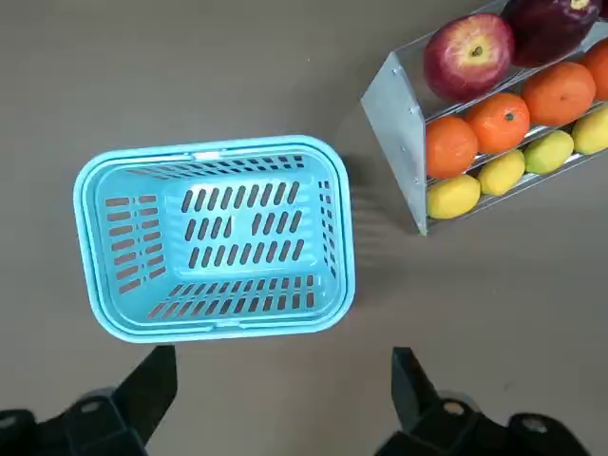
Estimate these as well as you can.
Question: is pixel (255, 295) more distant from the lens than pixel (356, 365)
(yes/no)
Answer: No.

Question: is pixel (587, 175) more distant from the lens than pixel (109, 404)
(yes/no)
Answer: Yes.

